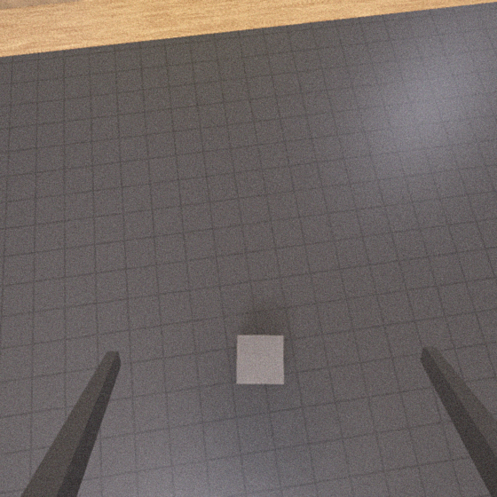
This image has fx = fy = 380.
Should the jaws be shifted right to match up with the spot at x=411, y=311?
yes
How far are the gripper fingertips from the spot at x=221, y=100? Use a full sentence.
Distance from the claw tips to the spot at x=221, y=100 is estimated at 0.226 metres.
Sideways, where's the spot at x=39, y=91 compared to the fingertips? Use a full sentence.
I need to move sideways to line up with the spot at x=39, y=91, and the move is 0.166 metres to the left.
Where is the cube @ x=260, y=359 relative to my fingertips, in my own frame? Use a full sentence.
In the tool frame, the cube @ x=260, y=359 is offset from the fingertips by 0.000 metres to the left, 0.064 metres down and 0.062 metres forward.
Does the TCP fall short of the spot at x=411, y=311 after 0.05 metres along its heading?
yes
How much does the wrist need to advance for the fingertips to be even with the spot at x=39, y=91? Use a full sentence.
In the pointing direction, the distance still to close between the jaws and the spot at x=39, y=91 is 0.227 metres.
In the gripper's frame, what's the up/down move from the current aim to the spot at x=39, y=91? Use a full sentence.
In the gripper frame, the vertical correction needed to align with the spot at x=39, y=91 is 0.058 metres up.
